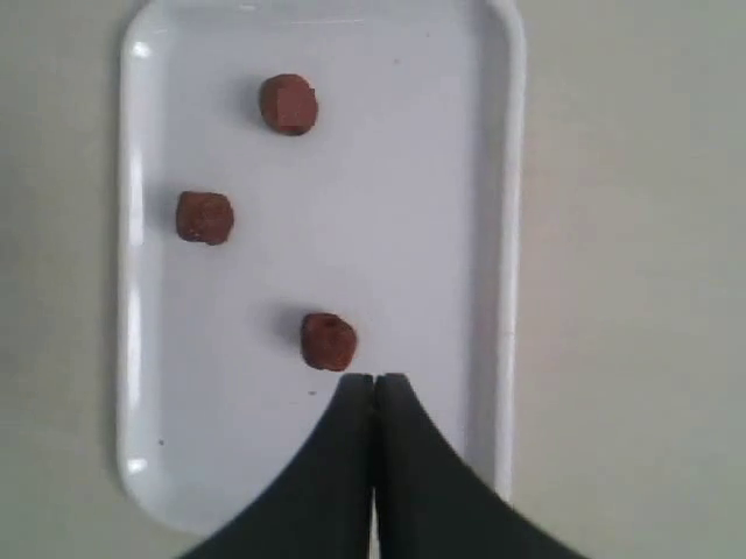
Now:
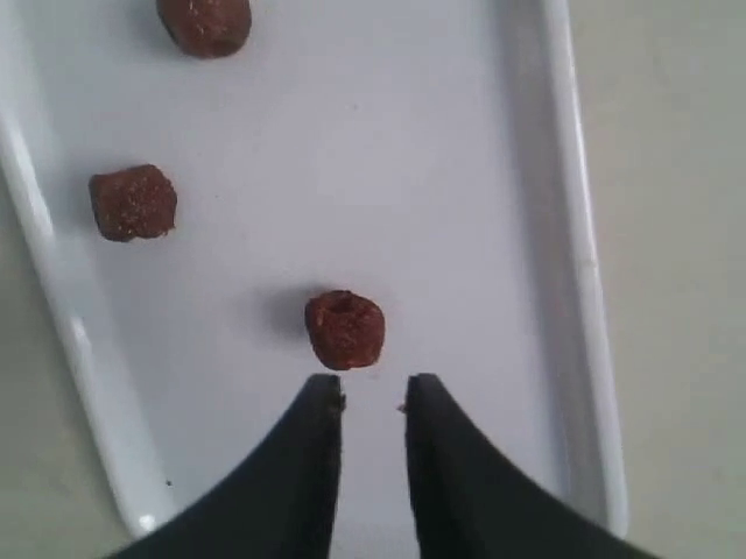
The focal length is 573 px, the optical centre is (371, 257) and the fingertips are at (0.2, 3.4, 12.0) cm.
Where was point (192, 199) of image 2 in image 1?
[244, 225]
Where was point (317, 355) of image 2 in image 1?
[302, 355]
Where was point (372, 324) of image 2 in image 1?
[347, 340]
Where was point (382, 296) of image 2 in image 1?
[358, 323]
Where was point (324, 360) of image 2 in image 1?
[307, 359]
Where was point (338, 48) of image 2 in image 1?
[369, 146]
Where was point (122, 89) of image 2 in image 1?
[219, 140]
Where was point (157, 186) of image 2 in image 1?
[223, 210]
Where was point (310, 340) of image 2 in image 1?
[300, 343]
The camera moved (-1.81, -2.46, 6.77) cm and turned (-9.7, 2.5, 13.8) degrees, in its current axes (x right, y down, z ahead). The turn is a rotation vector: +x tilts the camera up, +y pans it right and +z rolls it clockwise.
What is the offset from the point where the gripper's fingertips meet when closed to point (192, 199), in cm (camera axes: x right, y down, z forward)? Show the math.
Same point in image 1: (244, 225)
Lens distortion: small
With the camera's turn undone = (244, 225) rotated by (9.7, -2.5, -13.8) degrees = (199, 162)
Shift in y = 162 - 199 = -37 px
Pixels from centre = 162 - 257 = -95 px
Depth = (focal length * move down - pixels from centre * move ahead) / shift = (573 * (-2.46) - (-95) * 6.77) / (-37) = (-1409.58 - (-643.15)) / (-37) = -766.43 / (-37) = 20.7 cm
Right of the camera = (x - centre x) * depth / focal length = (192 - 371) * 20.7 / 573 = -6.5 cm
Down from the camera = (y - centre y) * depth / focal length = (199 - 257) * 20.7 / 573 = -2.1 cm
Offset = (right, down, depth) - fingertips = (-6.5, -2.1, 20.7) - (0.2, 3.4, 12.0) = (-6.7, -5.5, 8.7) cm
Would the fingertips close on that exact spot? no
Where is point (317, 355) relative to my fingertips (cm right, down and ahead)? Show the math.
Same point in image 1: (302, 355)
Lens distortion: small
With the camera's turn undone = (302, 355) rotated by (9.7, -2.5, -13.8) degrees = (292, 275)
Shift in y = 275 - 355 = -80 px
Pixels from centre = 275 - 257 = 18 px
Depth = (focal length * move down - pixels from centre * move ahead) / shift = (573 * (-2.46) - 18 * 6.77) / (-80) = (-1409.58 - 121.86) / (-80) = -1531.44 / (-80) = 19.1 cm
Right of the camera = (x - centre x) * depth / focal length = (317 - 371) * 19.1 / 573 = -1.8 cm
Down from the camera = (y - centre y) * depth / focal length = (355 - 257) * 19.1 / 573 = 3.3 cm
Offset = (right, down, depth) - fingertips = (-1.8, 3.3, 19.1) - (0.2, 3.4, 12.0) = (-2.0, -0.1, 7.1) cm
Would the fingertips close on that exact spot? no
